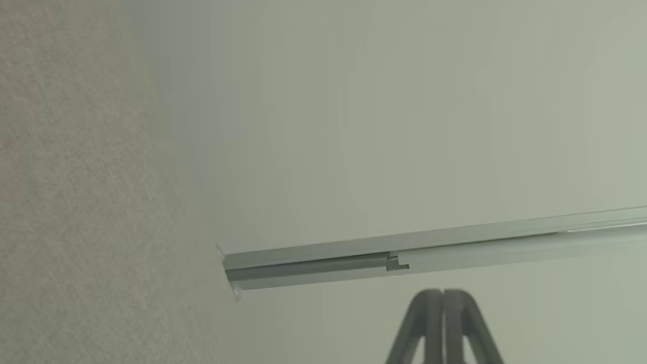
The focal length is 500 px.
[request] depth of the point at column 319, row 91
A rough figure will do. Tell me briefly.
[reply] The depth is 660 mm.
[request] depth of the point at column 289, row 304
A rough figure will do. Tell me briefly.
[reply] The depth is 794 mm.
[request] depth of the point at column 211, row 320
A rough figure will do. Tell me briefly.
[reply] The depth is 374 mm.
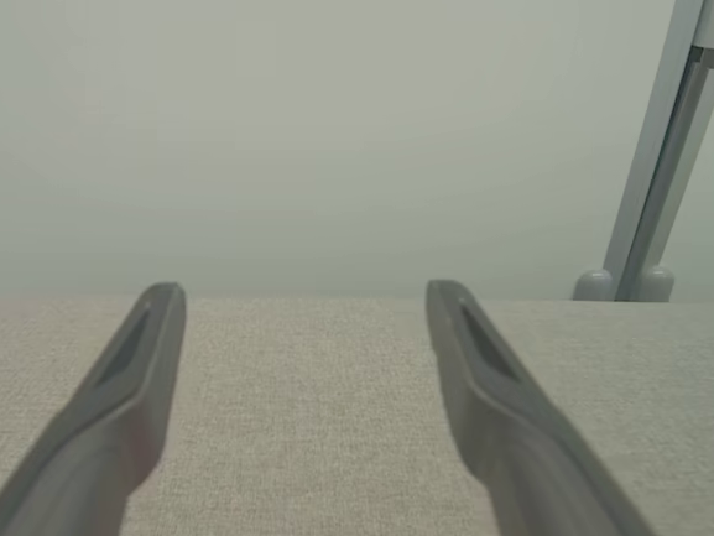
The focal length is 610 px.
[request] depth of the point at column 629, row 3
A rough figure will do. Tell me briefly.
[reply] The depth is 588 mm.
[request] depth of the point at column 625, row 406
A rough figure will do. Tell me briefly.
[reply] The depth is 310 mm.
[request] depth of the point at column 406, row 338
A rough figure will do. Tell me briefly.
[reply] The depth is 358 mm.
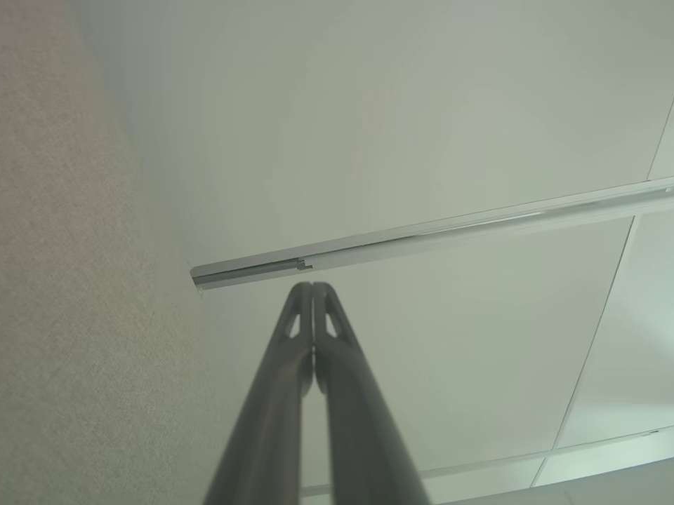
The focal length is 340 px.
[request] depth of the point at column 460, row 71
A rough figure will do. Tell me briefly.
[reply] The depth is 622 mm.
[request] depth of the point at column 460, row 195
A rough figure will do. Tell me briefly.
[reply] The depth is 744 mm.
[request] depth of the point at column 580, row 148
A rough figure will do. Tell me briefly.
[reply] The depth is 728 mm.
